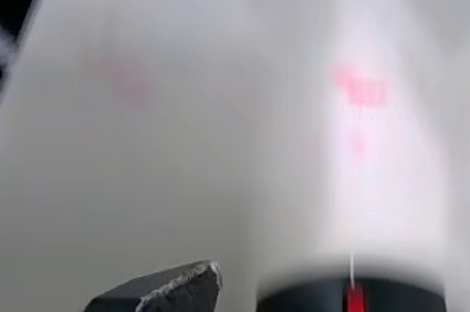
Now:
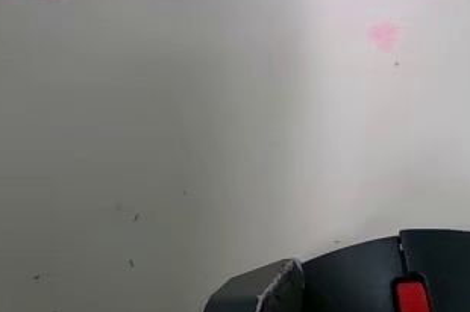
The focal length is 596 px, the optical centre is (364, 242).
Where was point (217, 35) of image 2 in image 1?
[251, 134]
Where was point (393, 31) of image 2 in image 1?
[363, 144]
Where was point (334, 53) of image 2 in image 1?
[325, 154]
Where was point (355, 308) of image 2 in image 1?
[325, 307]
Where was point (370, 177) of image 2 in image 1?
[340, 235]
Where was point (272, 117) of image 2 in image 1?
[281, 190]
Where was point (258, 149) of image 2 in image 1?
[271, 209]
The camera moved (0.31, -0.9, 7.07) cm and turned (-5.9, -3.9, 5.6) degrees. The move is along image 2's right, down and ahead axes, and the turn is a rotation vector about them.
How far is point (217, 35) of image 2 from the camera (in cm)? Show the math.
Same point in image 1: (251, 134)
Lens distortion: small
Corrected for the turn = (251, 134) rotated by (5.9, 3.9, -5.6) degrees = (277, 81)
Parallax in x = 277 - 217 = 60 px
Pixels from centre = 277 - 364 = -87 px
Depth = (focal length × move right - pixels from centre × move ahead) / parallax = (596 × 0.31 - (-87) × 7.07) / 60 = (184.76 - (-615.09)) / 60 = 799.85 / 60 = 13.3 cm
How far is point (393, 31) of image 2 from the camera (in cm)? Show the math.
Same point in image 1: (363, 144)
Lens distortion: small
Corrected for the turn = (363, 144) rotated by (5.9, 3.9, -5.6) degrees = (391, 78)
Parallax in y = 78 - 31 = 47 px
Pixels from centre = 78 - 242 = -164 px
Depth = (focal length × move down - pixels from centre × move ahead) / parallax = (596 × (-0.9) - (-164) × 7.07) / 47 = (-536.4 - (-1159.48)) / 47 = 623.08 / 47 = 13.3 cm
